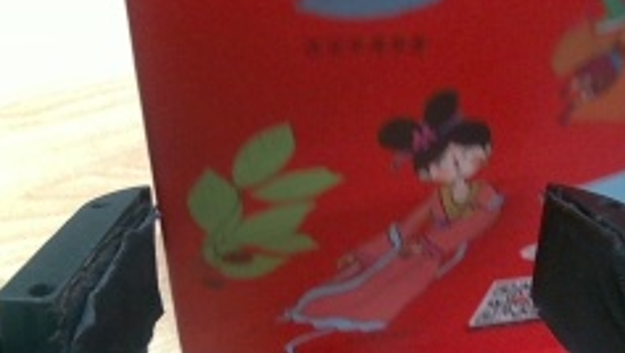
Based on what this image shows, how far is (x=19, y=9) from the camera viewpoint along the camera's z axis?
304 millimetres

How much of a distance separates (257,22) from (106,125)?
201 mm

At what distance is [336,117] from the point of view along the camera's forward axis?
3.14 inches

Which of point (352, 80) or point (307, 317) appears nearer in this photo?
point (352, 80)

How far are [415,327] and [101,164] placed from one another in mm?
150

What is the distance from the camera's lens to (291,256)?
0.10m

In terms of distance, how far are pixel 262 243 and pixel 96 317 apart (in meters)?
0.03

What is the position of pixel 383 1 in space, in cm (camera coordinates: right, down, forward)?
(0.9, -2.1, 7.0)

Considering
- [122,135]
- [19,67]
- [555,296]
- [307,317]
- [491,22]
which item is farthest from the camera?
[19,67]

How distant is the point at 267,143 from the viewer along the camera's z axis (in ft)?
0.26

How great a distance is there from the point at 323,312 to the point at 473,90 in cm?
5.8

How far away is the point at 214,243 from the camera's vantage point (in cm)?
9.1

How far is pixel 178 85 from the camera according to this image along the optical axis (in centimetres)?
7.2

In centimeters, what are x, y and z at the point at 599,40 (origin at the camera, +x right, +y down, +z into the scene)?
(4.4, -2.1, 9.0)

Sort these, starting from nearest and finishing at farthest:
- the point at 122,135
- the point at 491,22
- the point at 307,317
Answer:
1. the point at 491,22
2. the point at 307,317
3. the point at 122,135

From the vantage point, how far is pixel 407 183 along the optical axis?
0.298 feet

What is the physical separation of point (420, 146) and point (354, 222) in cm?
1.7

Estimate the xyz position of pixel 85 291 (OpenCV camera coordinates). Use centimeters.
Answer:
(-2.9, 1.5, 7.2)

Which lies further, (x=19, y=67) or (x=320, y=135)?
(x=19, y=67)

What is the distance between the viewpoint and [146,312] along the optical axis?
0.297ft

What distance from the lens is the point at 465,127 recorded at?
0.282 ft

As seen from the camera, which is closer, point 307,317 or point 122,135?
point 307,317

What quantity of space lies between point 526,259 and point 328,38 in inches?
2.90
